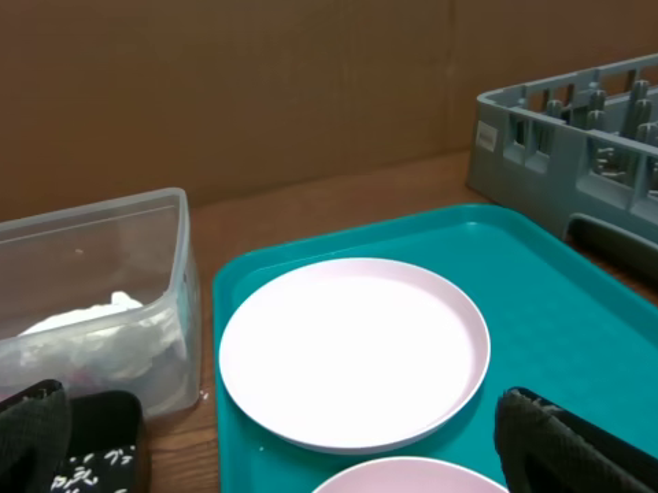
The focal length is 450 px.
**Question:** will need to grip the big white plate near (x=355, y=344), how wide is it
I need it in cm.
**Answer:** 18.0 centimeters

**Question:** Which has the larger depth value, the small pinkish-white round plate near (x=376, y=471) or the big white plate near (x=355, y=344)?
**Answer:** the big white plate

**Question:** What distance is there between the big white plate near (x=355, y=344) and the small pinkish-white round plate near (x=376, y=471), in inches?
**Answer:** 5.3 inches

